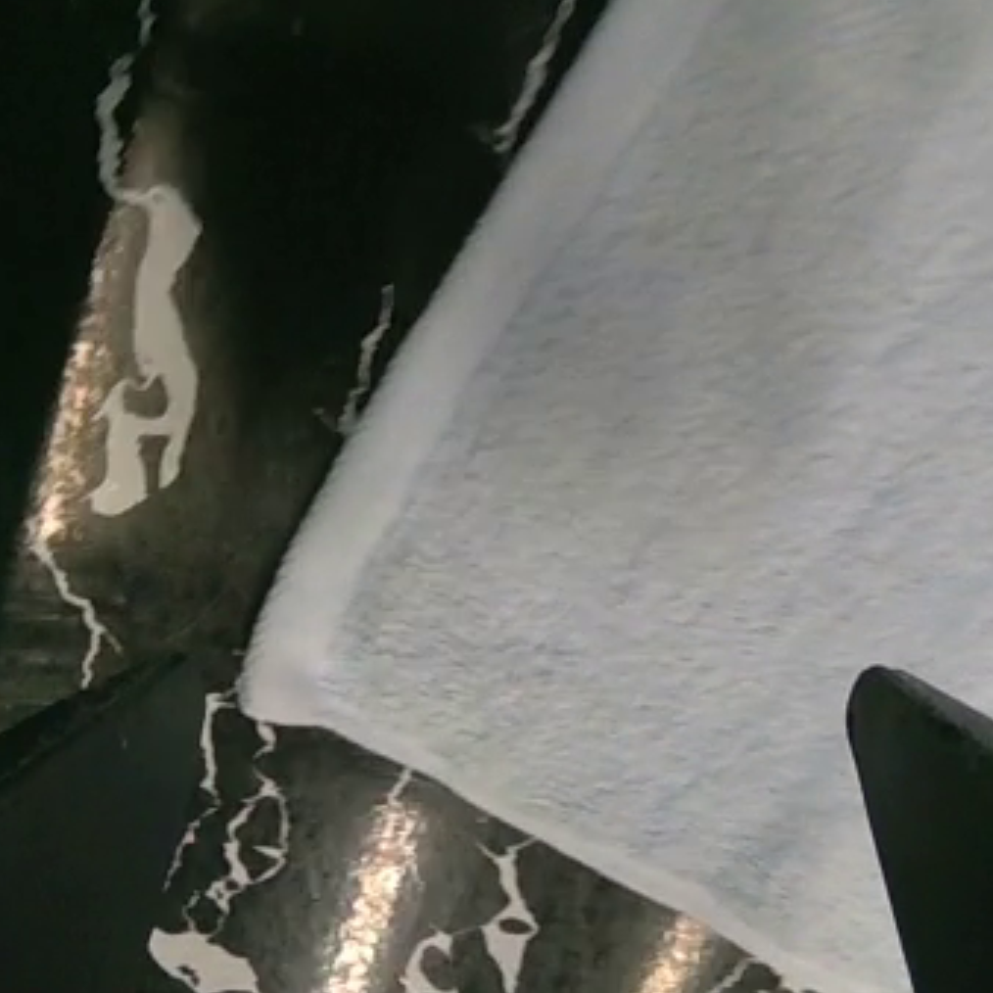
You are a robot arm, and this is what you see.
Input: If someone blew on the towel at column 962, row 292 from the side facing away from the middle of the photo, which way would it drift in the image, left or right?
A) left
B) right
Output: A)
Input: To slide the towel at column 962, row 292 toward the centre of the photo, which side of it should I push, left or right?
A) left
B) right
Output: B)
